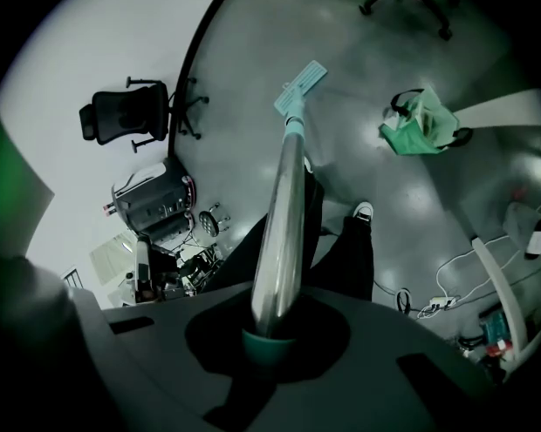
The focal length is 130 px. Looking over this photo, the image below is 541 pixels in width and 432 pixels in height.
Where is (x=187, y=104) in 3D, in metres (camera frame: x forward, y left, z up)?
(0.929, 0.819, 1.077)

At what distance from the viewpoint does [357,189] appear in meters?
0.626

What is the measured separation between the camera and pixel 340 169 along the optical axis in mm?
634

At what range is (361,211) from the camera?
2.007ft

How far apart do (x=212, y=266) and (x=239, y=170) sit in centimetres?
191.1

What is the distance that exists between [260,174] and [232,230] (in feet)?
2.877

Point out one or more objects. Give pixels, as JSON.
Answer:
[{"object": "green bag", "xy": [419, 125]}, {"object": "handle", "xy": [286, 200]}]

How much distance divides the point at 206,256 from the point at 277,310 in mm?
2614

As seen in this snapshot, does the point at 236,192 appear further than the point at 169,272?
Yes

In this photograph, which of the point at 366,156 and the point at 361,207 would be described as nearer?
the point at 366,156

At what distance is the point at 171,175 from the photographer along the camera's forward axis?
5.006 ft

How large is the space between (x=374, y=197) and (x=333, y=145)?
35.4cm

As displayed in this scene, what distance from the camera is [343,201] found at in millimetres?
700

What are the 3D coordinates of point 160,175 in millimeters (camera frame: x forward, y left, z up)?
(1434, 1482, 538)

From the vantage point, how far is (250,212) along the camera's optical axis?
1.231 metres

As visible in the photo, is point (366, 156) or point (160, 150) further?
point (160, 150)

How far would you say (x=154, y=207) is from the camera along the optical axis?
4.481ft

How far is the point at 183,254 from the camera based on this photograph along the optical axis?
234.9cm
